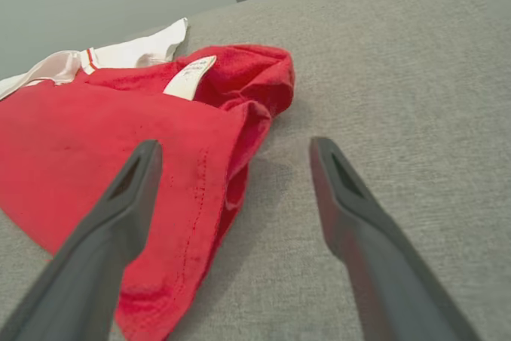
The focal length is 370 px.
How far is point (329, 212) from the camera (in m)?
0.088
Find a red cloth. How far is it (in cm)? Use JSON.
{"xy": [56, 138], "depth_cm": 26.4}
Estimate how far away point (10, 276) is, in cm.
22.2
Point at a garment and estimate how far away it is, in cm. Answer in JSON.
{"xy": [146, 51], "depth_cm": 36.0}
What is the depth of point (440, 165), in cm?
17.7
